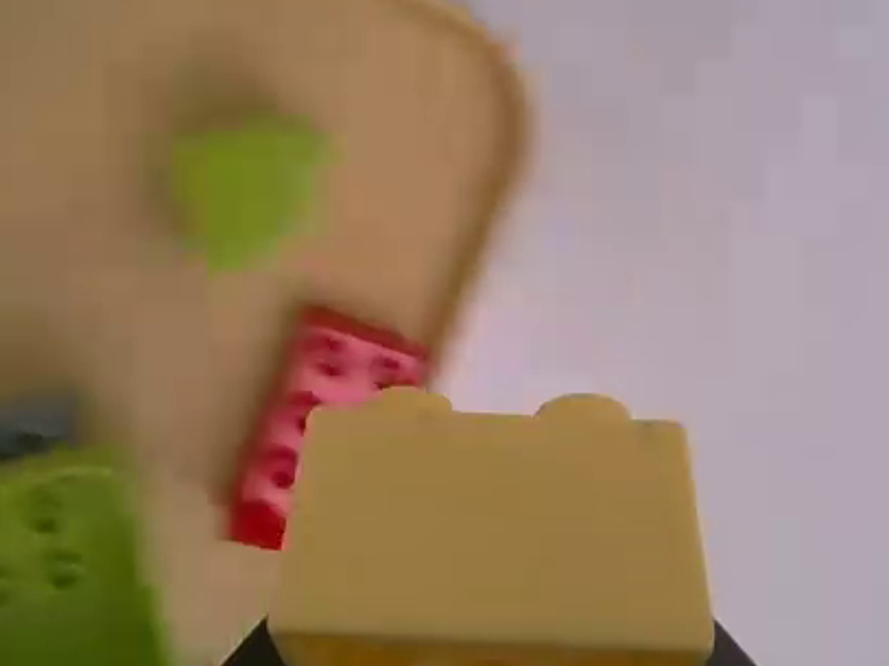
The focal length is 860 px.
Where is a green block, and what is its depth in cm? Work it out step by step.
Position in the image: (241, 175)
Opposite edges: (179, 209), (314, 174)
Size in pixels = √((314 − 179)² + (209 − 174)²) = 139 px
True size ≈ 3.4 cm
Distance = focal length × true size ÷ size in pixels = 860 × 3.4 ÷ 139 = 21.0 cm
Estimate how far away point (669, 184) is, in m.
0.264
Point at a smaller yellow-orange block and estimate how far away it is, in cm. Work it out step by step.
Position in the image: (492, 621)
Opposite edges: (280, 578), (705, 598)
Size in pixels = √((705 − 280)² + (598 − 578)²) = 425 px
True size ≈ 3.2 cm
Distance = focal length × true size ÷ size in pixels = 860 × 3.2 ÷ 425 = 6.5 cm
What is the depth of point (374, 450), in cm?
6.9
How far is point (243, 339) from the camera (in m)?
0.232
